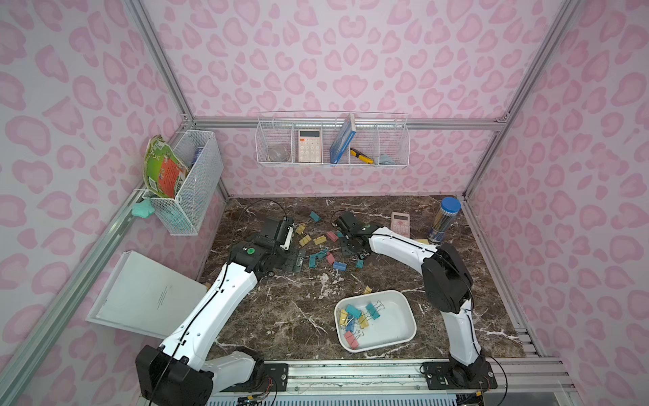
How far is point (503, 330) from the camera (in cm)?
83.2
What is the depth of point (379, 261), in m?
1.00
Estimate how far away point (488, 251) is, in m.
1.07
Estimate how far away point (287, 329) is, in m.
0.84
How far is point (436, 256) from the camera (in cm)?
56.8
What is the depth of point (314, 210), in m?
1.17
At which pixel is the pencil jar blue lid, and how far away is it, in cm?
(450, 206), 92.7 cm
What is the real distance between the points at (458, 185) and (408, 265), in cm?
80.2
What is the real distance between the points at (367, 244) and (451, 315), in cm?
25.8
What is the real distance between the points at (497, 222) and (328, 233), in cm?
72.1
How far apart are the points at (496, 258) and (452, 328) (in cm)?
61.7
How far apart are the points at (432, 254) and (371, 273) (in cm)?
43.7
